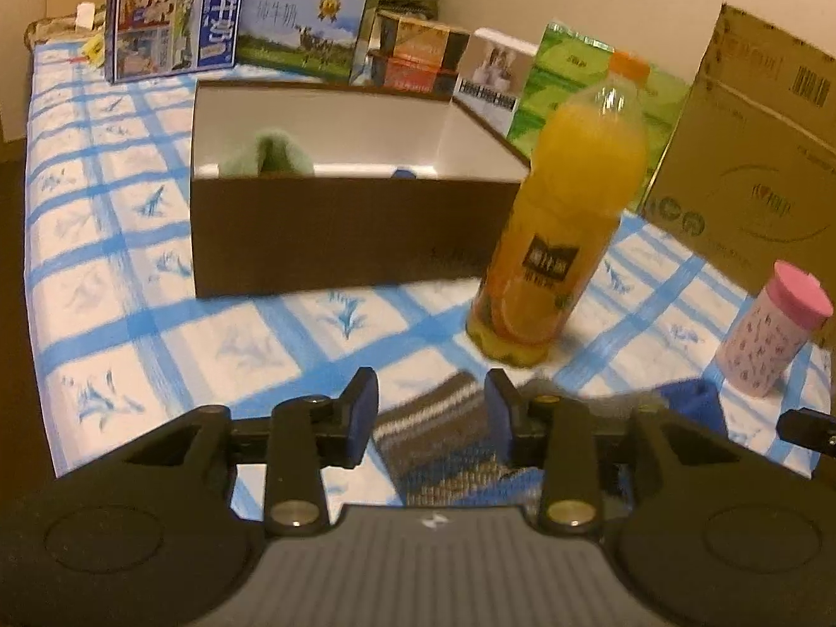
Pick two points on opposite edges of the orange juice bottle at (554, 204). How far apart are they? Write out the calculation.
Actual size ≈ 8.2 cm
Endpoints: (519, 189), (615, 231)
Apparent size = √((615 − 519)² + (231 − 189)²) = 105 px
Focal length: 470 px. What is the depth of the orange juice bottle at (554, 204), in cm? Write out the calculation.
Depth = focal length × actual size / apparent size = 470 × 8.2 / 105 = 36.7 cm
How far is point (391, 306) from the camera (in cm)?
43.1
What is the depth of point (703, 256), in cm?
68.9
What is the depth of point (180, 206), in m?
0.47
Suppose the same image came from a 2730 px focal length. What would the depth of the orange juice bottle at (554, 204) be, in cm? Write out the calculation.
Depth = focal length × actual size / apparent size = 2730 × 8.2 / 105 = 213.2 cm
